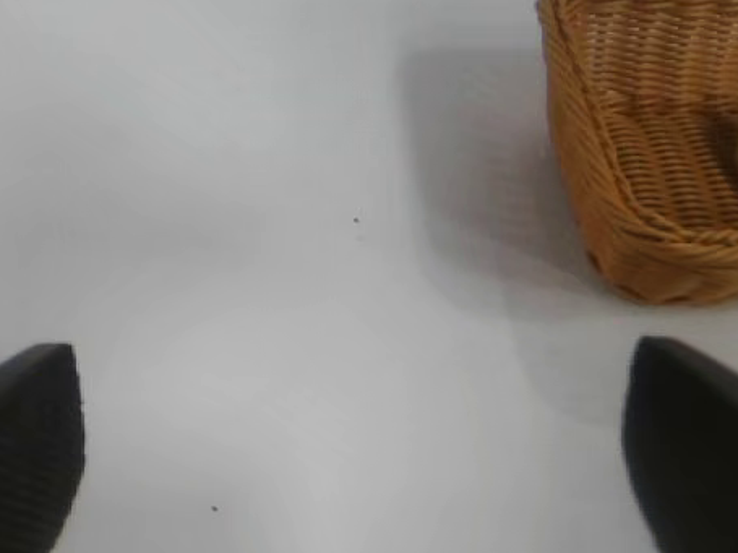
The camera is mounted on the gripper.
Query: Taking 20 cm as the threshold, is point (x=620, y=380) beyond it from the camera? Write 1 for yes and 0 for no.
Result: 1
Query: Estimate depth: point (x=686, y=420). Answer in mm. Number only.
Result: 107
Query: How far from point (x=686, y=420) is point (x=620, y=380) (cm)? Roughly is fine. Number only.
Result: 32
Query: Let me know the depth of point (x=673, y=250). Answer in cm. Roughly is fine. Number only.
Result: 34
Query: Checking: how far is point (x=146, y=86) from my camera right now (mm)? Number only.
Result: 507
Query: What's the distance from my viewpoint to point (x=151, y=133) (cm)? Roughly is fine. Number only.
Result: 49
